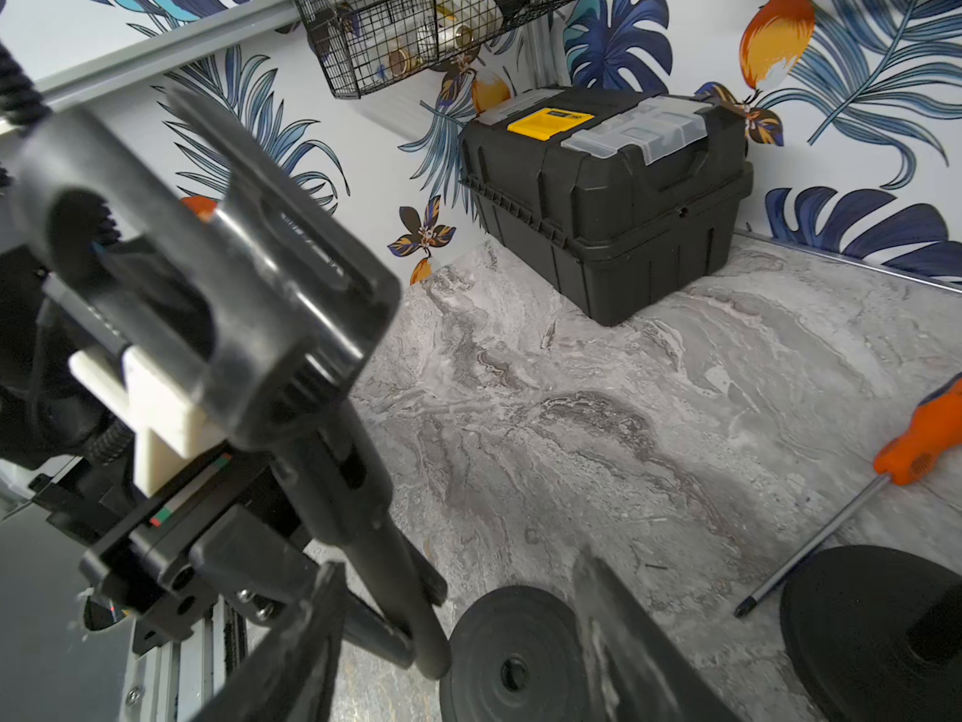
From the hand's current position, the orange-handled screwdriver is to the right.
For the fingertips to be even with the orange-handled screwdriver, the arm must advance 6.8 in.
